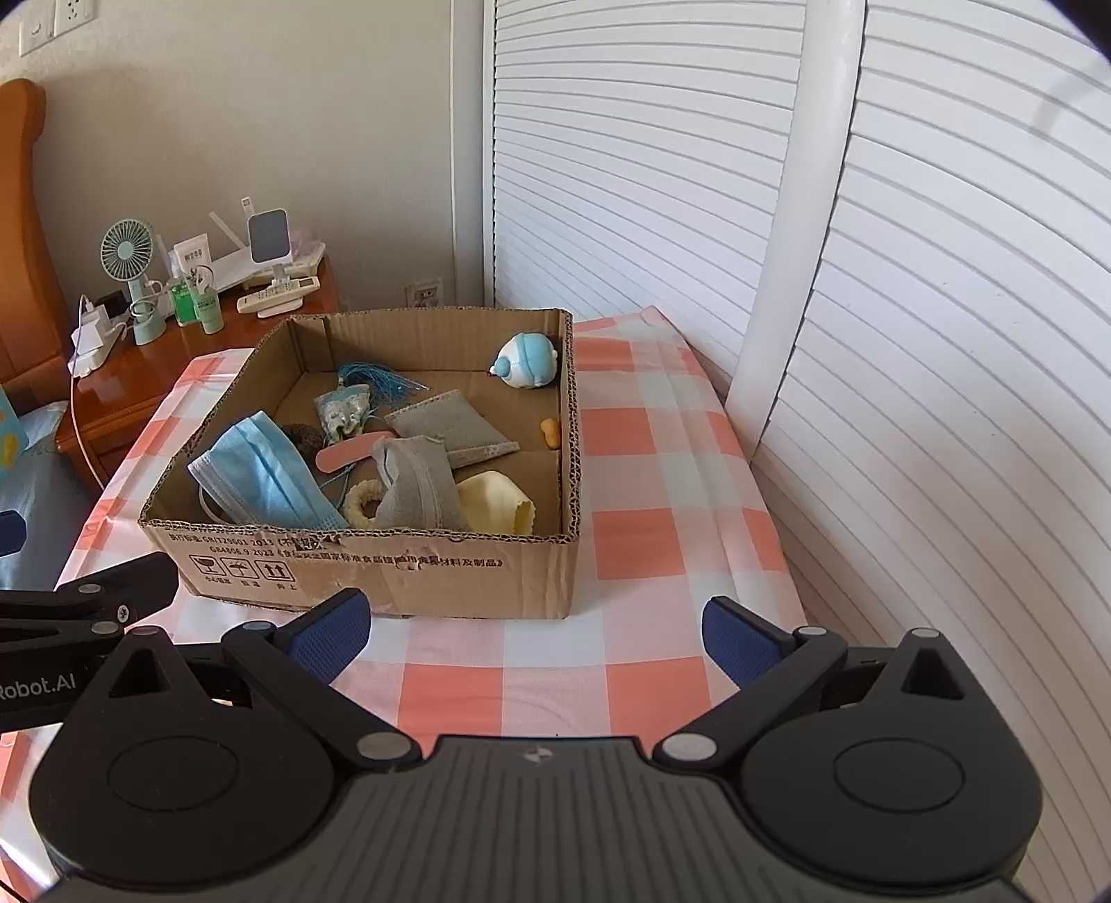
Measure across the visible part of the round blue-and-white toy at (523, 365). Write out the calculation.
Physical size ≈ 4.6 cm
Endpoints: (523, 332), (523, 388)
Size in pixels = 388 - 332 = 56 px
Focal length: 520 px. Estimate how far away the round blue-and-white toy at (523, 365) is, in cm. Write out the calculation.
Distance = focal length · physical size / size in pixels = 520 · 4.6 / 56 = 42.7 cm
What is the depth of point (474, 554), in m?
0.24
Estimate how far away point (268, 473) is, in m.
0.27
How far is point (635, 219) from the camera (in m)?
0.55
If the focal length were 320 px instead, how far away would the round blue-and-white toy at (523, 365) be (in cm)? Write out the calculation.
Distance = focal length · physical size / size in pixels = 320 · 4.6 / 56 = 26.3 cm
